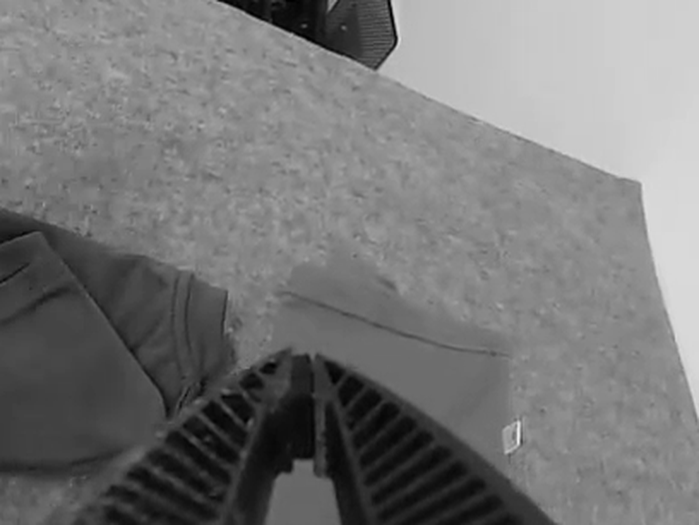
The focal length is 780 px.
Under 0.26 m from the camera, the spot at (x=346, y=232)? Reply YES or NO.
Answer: NO
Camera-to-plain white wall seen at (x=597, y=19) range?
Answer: 0.862 m
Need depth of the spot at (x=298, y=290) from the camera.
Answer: 0.440 m
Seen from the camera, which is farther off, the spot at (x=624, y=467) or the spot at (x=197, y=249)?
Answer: the spot at (x=624, y=467)
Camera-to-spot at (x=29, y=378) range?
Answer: 0.361 m
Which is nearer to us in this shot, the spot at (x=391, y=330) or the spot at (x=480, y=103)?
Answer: the spot at (x=391, y=330)
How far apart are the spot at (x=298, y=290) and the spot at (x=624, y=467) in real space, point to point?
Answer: 0.272 m
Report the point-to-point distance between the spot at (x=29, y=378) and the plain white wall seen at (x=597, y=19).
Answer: 0.730 m
